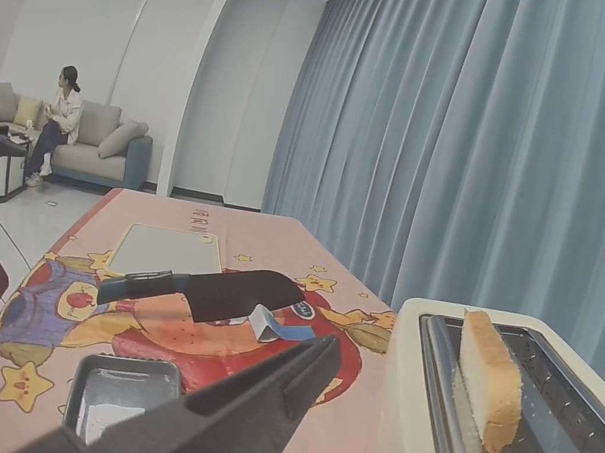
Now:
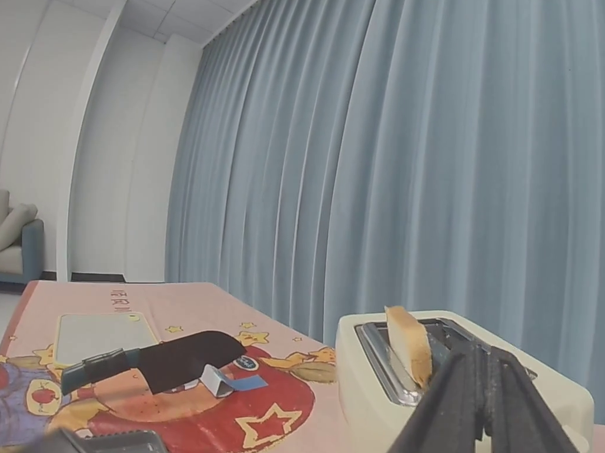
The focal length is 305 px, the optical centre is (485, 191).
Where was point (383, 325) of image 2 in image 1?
[455, 324]
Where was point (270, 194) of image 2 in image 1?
[371, 147]
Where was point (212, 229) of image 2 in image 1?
[312, 171]
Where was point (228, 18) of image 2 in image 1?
out of view
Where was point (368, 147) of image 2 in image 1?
[475, 116]
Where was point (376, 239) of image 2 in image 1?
[466, 210]
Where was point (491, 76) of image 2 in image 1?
out of view
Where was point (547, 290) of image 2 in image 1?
out of view
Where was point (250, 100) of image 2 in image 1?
[365, 55]
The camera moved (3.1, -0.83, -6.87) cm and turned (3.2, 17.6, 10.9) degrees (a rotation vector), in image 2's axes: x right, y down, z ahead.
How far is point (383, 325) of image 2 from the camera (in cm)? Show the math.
Match in image 1: (455, 324)
Lens distortion: too large to triangulate
Depth ≈ 26.0 cm
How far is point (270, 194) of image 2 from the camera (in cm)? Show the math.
Match in image 1: (371, 147)
Lens distortion: too large to triangulate
Depth ≈ 146.4 cm
